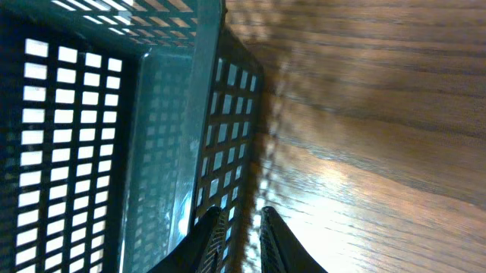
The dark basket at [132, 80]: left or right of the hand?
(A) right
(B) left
B
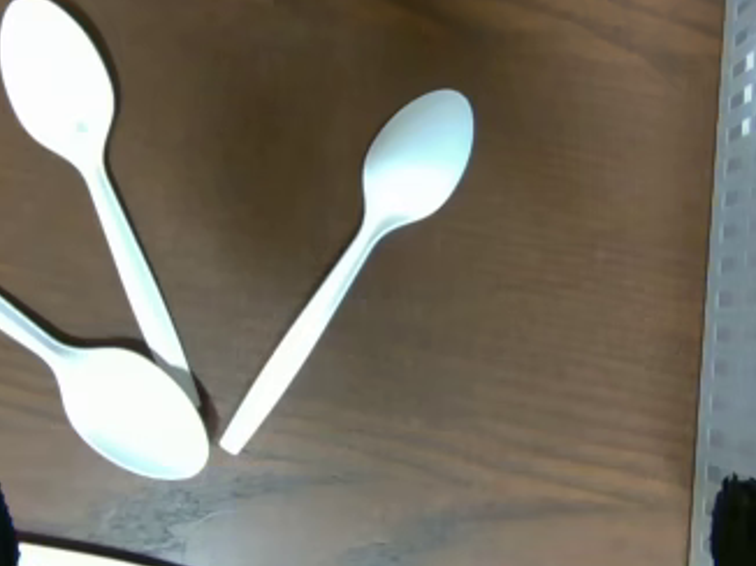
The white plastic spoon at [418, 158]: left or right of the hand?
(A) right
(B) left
A
